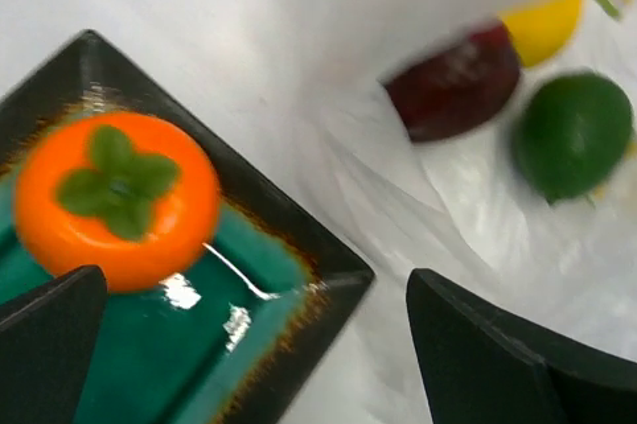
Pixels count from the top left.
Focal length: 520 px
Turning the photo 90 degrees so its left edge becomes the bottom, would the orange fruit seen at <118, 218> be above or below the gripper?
below
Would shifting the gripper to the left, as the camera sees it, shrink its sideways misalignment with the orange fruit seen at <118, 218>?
yes
